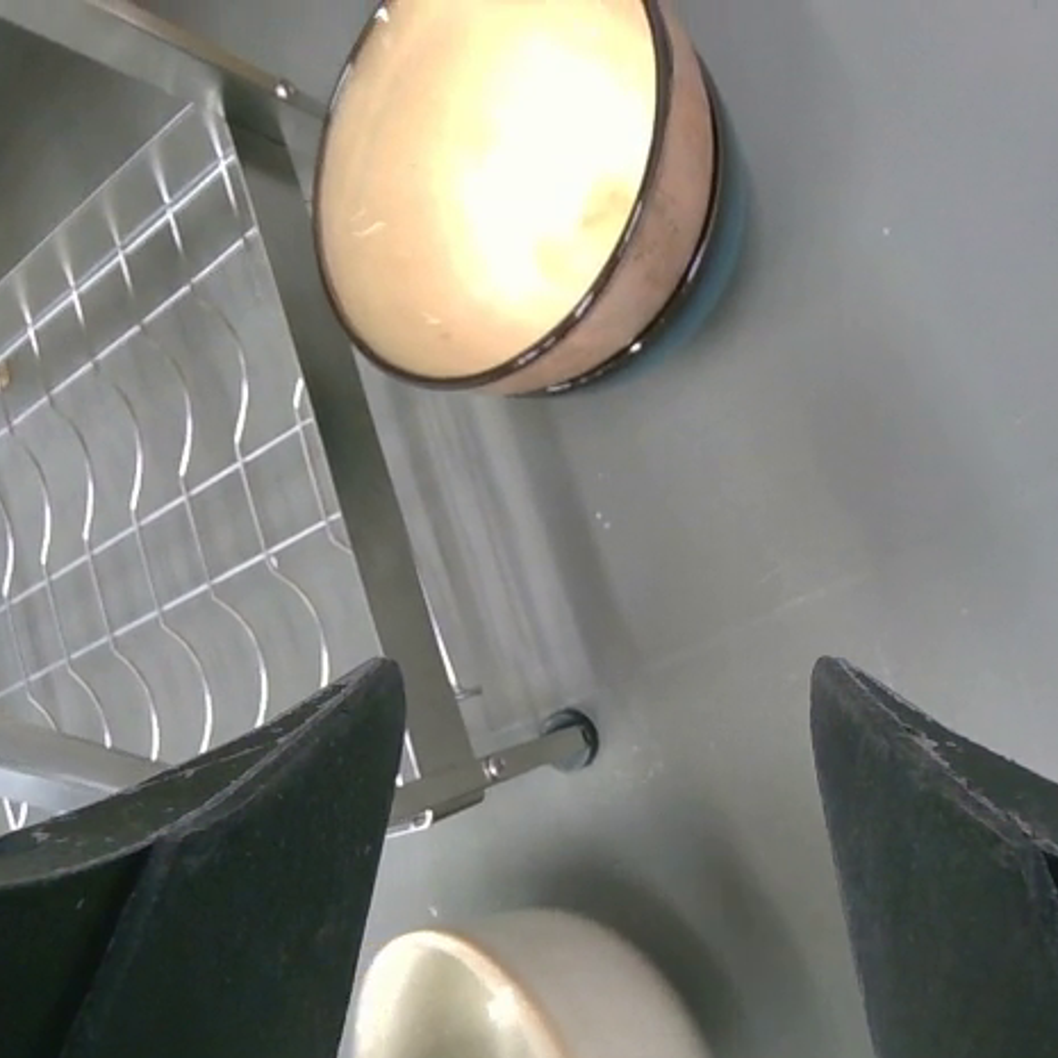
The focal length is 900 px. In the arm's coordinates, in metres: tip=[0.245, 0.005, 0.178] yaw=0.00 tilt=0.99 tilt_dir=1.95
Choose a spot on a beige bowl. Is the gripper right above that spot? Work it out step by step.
Beige bowl: pixel (533, 999)
Spot straight below the gripper: (858, 623)
Gap right in the image ≈ -0.076 m
Gap up in the image ≈ -0.111 m
Image right, in the arm's axes = (cos(yaw), sin(yaw)) = (cos(0.00), sin(0.00)) = (1.000, 0.000)
Image up, in the arm's axes = (-sin(yaw), cos(yaw)) = (0.000, 1.000)
Move = gap right × image right + gap up × image up = -0.076 × (1.000, 0.000) + (-0.111) × (0.000, 1.000) = (-0.076, -0.111) m
Target = tip + move = (0.245, 0.005) + (-0.076, -0.111) = (0.169, -0.106) m
Length of the move = √((-0.076)² + (-0.111)²) = 0.135 m
Lined up (within 0.02 m)? 0.135 ≥ 0.02, so no
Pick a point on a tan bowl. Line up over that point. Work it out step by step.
Tan bowl: pixel (428, 308)
Spot straight below the gripper: (858, 623)
Gap right in the image ≈ -0.111 m
Gap up in the image ≈ 0.097 m
Image right, in the arm's axes = (cos(yaw), sin(yaw)) = (cos(0.00), sin(0.00)) = (1.000, 0.000)
Image up, in the arm's axes = (-sin(yaw), cos(yaw)) = (0.000, 1.000)
Move = gap right × image right + gap up × image up = -0.111 × (1.000, 0.000) + 0.097 × (0.000, 1.000) = (-0.111, 0.097) m
Target = tip + move = (0.245, 0.005) + (-0.111, 0.097) = (0.134, 0.102) m
Length of the move = √((-0.111)² + 0.097²) = 0.147 m
Lined up already (within 0.02 m)? 0.147 ≥ 0.02, so no
